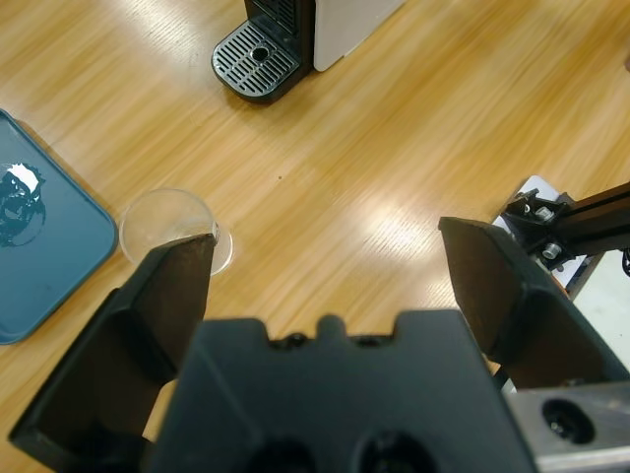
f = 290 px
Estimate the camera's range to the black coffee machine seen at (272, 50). Approximately 0.332 m
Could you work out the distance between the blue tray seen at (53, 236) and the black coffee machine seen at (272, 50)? Approximately 0.314 m
